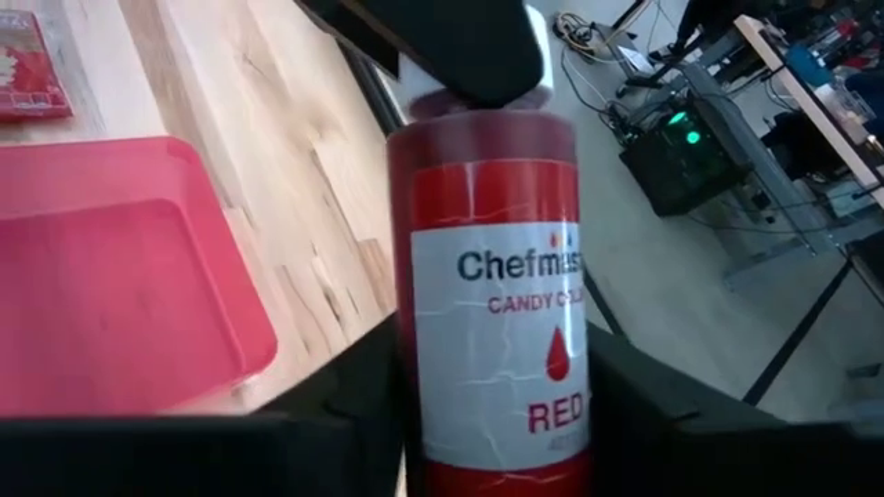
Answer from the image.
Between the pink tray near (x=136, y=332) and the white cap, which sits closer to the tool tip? The white cap
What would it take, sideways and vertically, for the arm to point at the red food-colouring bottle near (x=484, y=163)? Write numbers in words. Zero centimetres to the left / four centimetres up
